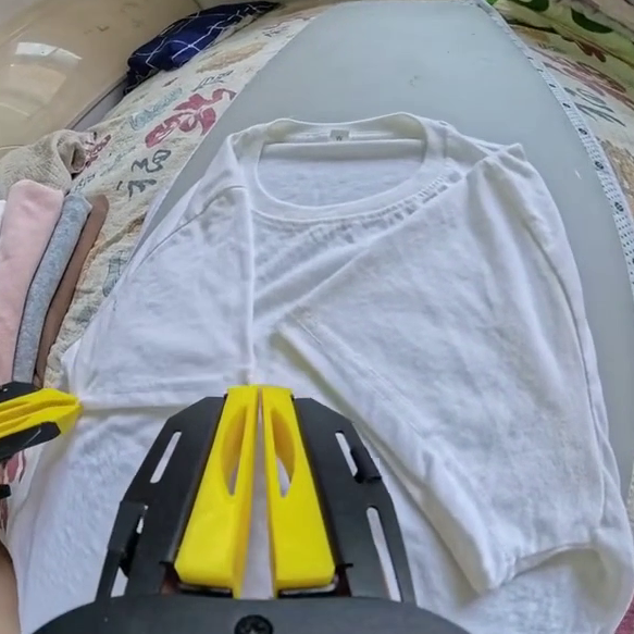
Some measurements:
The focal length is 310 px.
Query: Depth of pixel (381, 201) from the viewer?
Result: 30.6 centimetres
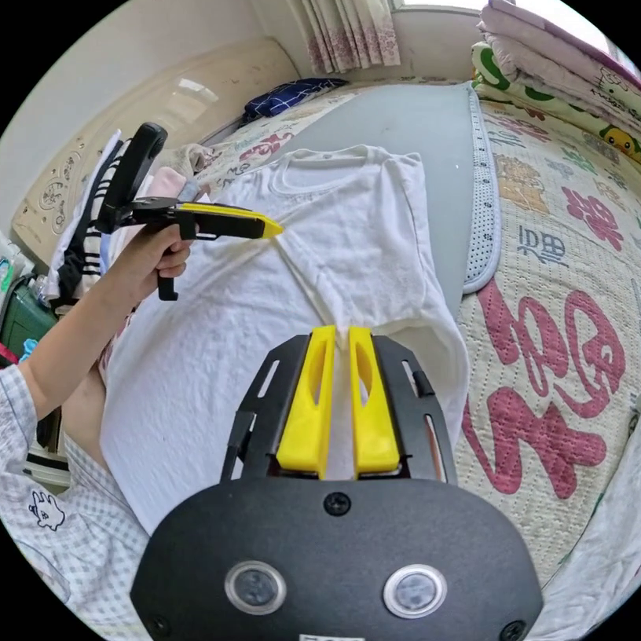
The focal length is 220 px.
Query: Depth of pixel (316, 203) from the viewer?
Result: 35.1 centimetres
